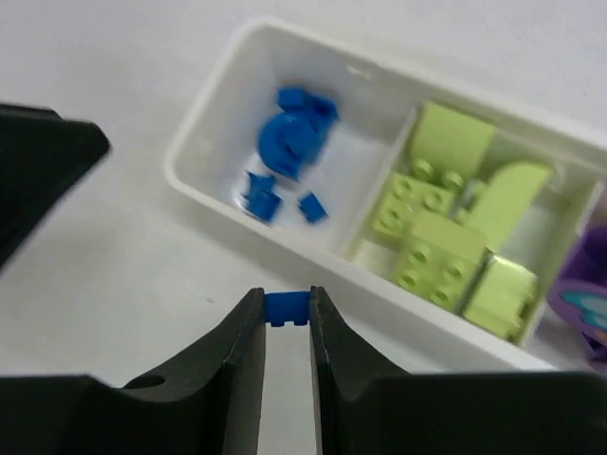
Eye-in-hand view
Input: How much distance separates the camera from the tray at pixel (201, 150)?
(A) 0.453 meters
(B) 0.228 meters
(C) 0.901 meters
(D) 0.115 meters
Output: B
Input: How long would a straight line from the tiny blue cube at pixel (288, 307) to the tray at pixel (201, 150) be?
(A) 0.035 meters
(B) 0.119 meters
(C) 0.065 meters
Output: B
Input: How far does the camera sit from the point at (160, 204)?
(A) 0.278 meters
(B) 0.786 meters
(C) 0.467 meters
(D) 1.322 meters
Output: A
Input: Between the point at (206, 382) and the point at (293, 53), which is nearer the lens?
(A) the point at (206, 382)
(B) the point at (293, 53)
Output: A
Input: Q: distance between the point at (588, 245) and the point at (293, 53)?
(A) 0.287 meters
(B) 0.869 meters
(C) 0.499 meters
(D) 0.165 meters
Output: D
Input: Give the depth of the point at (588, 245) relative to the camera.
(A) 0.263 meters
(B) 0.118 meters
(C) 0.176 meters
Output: C
